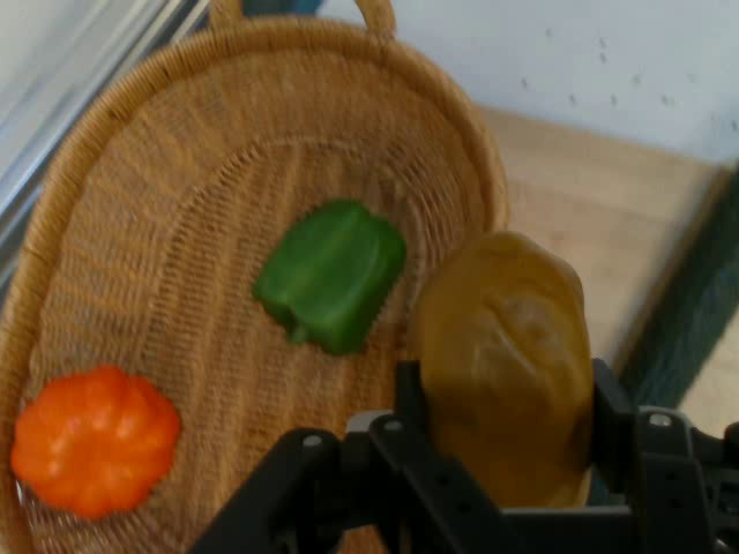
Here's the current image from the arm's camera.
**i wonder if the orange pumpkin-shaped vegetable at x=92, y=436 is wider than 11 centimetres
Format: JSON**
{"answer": false}

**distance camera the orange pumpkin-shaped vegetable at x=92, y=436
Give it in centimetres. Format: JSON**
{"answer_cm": 36.0}

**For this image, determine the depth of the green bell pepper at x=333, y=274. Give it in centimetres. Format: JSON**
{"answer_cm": 36.8}

